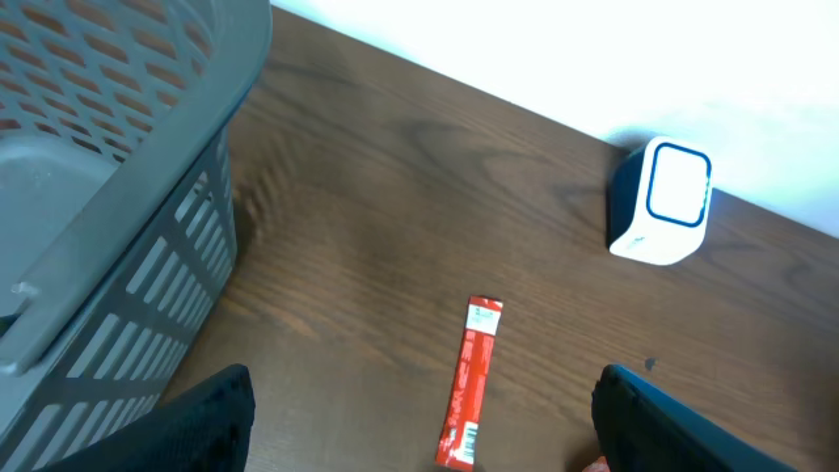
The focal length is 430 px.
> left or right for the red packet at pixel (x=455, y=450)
right
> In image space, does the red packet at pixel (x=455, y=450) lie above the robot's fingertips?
no
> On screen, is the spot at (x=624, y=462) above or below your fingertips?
below
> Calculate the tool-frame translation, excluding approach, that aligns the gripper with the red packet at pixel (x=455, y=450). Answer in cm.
3 right, then 27 down
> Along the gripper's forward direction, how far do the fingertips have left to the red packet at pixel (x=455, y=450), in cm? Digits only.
18
